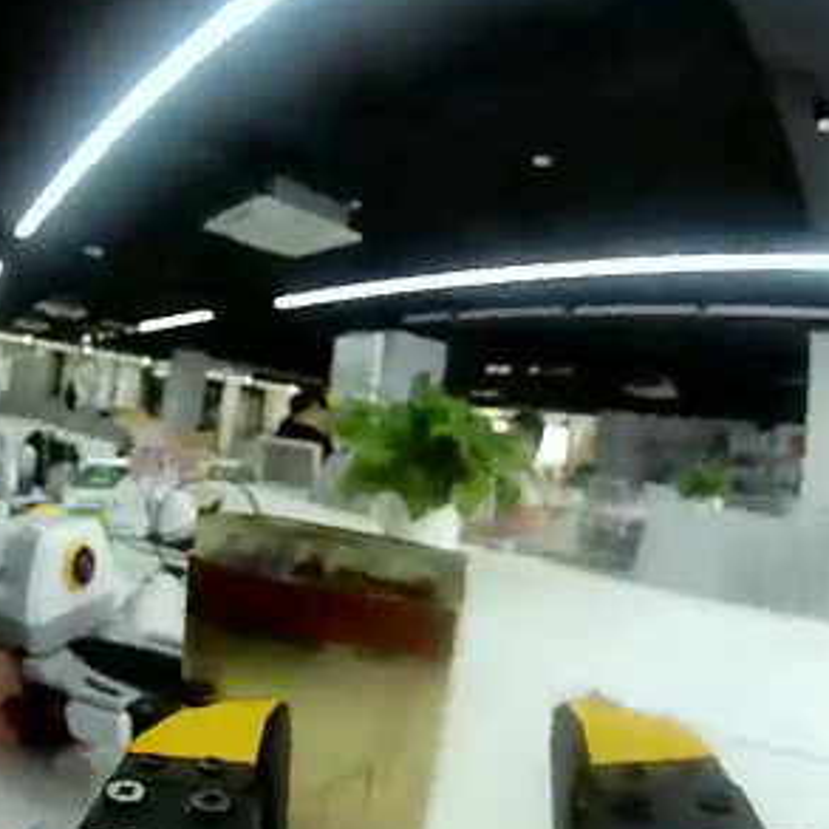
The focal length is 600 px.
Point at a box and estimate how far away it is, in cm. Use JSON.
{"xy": [315, 618], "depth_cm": 24.0}
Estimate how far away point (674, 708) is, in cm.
49.5
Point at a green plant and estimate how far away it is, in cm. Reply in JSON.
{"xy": [428, 448], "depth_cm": 97.8}
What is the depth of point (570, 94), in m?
2.660
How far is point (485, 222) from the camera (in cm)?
423.1
